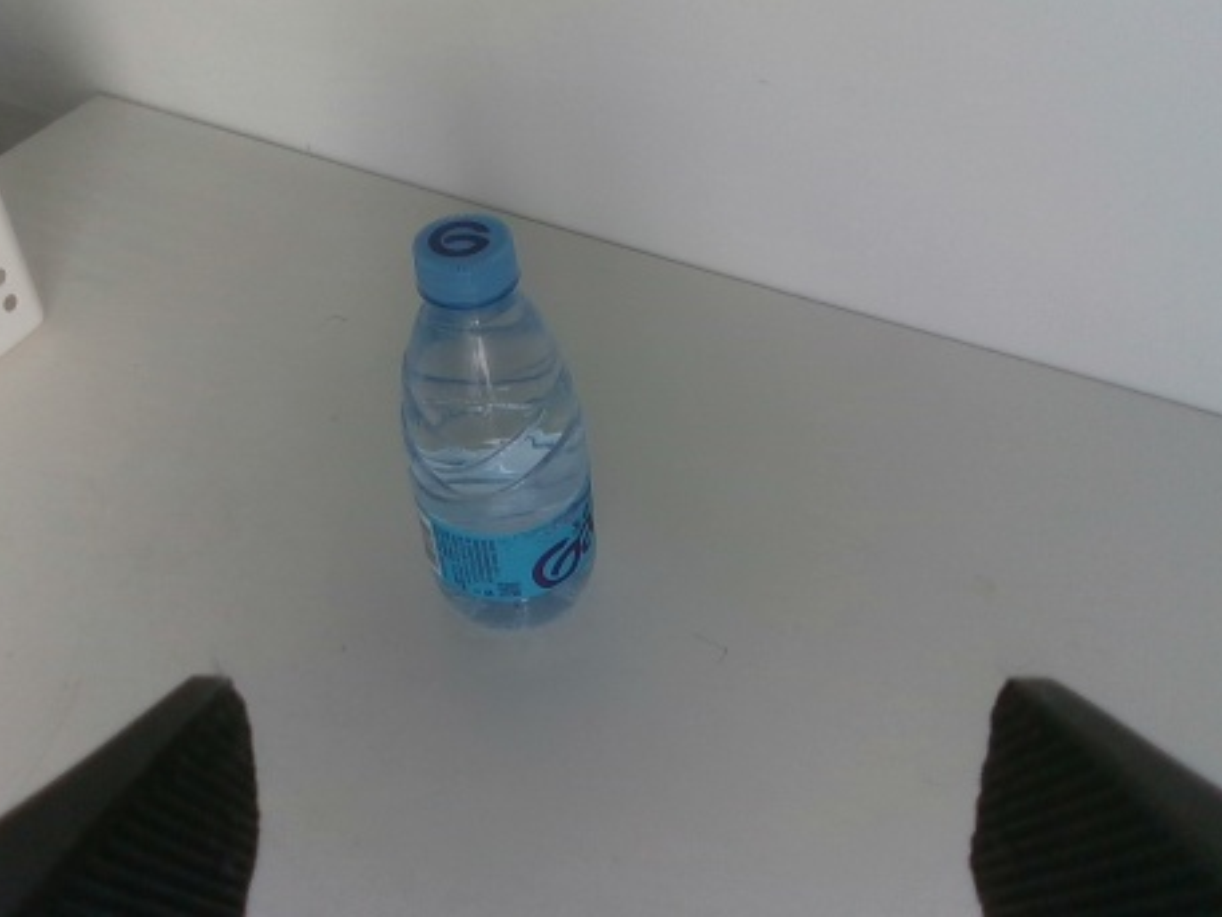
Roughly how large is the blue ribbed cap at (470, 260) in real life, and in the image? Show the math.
True size ≈ 3.0 cm
Edge pixels: (415, 267), (513, 255)
Size in pixels = sqrt((513 - 415)^2 + (267 - 255)^2) = 99 px
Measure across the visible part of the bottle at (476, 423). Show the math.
True size ≈ 6.0 cm
Edge pixels: (406, 437), (579, 404)
Size in pixels = sqrt((579 - 406)^2 + (437 - 404)^2) = 176 px
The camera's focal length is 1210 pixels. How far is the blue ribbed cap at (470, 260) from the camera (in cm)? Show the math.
Depth = focal length * true size / size in pixels = 1210 * 3.0 / 99 = 36.7 cm
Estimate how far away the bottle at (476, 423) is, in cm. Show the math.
Depth = focal length * true size / size in pixels = 1210 * 6.0 / 176 = 41.2 cm
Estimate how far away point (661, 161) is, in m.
0.59
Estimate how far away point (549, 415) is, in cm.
40.1
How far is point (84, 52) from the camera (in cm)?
77.6
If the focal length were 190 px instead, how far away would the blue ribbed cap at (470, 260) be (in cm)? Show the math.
Depth = focal length * true size / size in pixels = 190 * 3.0 / 99 = 5.8 cm
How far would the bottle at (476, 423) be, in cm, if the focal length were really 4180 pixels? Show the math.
Depth = focal length * true size / size in pixels = 4180 * 6.0 / 176 = 142.5 cm
